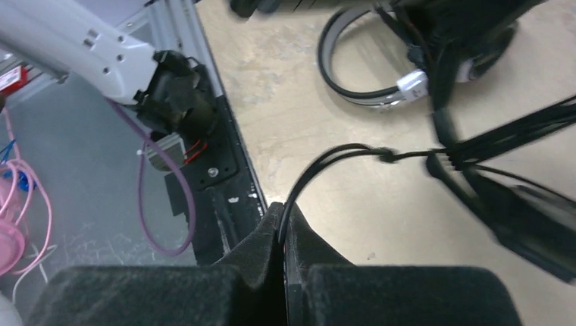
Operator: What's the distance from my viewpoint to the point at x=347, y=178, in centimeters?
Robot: approximately 41.0 cm
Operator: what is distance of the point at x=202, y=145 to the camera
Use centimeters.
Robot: approximately 47.8 cm
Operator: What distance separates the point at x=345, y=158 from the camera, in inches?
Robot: approximately 16.3 in
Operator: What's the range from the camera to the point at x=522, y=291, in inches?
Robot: approximately 12.6 in
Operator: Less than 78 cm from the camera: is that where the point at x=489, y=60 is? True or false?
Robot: true
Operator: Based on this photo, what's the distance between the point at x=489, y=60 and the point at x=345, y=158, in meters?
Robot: approximately 0.189 m
